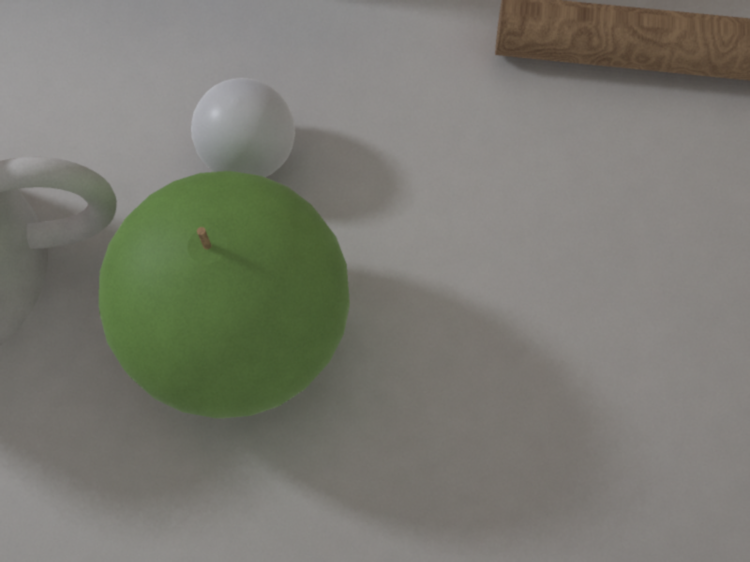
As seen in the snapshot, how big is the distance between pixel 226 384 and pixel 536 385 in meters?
0.119

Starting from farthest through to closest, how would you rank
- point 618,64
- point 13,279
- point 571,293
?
1. point 618,64
2. point 571,293
3. point 13,279

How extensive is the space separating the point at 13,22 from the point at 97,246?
119 millimetres

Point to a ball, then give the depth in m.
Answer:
(243, 127), 0.342 m

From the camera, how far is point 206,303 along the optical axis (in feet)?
0.901

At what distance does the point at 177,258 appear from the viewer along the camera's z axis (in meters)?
0.279

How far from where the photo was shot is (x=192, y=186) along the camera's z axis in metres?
0.294

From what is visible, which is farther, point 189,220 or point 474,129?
point 474,129

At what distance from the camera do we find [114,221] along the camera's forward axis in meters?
0.369

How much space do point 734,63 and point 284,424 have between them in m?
0.229

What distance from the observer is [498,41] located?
0.381m

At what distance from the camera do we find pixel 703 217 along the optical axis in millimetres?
368

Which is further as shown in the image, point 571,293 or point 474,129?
point 474,129

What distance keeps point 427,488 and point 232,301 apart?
0.340 feet

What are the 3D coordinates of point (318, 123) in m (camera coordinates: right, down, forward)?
(-0.024, -0.065, 0.386)

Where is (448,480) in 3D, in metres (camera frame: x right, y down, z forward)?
(0.026, 0.070, 0.328)

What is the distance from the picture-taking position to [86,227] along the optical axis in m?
0.337

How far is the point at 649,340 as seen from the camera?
1.141ft
